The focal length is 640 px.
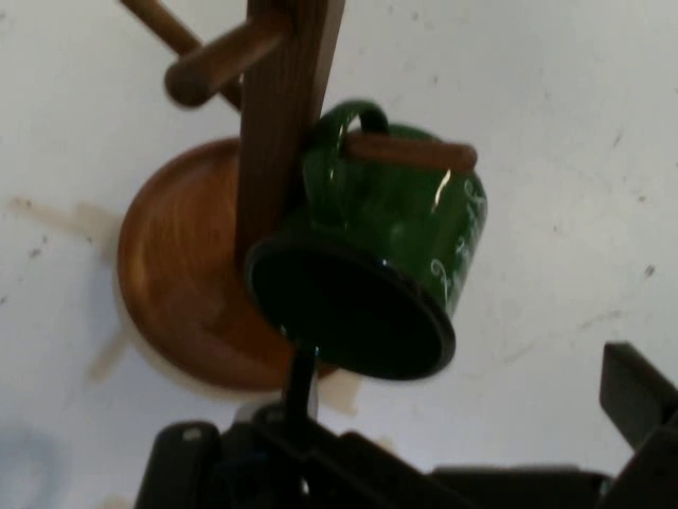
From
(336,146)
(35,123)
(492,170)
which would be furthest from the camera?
(492,170)

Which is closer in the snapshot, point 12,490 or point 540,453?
point 12,490

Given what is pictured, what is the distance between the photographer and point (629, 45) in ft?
1.588

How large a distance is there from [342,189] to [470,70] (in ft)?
0.856

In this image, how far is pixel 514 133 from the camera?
434mm

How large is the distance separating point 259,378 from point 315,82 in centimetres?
17.9

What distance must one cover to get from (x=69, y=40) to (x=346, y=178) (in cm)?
27.0

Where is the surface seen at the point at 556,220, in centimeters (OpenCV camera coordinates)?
(13.8, -2.1, 40.9)

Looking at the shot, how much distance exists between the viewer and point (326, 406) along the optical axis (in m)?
0.338

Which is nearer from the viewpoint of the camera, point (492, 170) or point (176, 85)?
point (176, 85)

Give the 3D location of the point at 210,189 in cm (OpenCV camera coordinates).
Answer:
(-7.3, -3.7, 36.3)

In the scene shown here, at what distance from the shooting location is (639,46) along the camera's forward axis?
0.485 m

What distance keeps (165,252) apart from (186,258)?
0.037 ft

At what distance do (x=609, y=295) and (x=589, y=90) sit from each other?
157 millimetres

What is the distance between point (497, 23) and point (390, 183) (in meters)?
0.284

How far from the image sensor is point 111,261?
0.353m

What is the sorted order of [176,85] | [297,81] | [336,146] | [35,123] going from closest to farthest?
[176,85]
[297,81]
[336,146]
[35,123]

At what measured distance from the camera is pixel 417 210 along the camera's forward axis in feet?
0.803

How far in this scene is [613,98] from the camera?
18.08 inches

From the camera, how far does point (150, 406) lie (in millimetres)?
325

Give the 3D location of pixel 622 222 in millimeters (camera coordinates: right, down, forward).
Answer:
(182, -20, 415)

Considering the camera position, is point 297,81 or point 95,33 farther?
point 95,33

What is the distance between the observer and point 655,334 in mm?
385
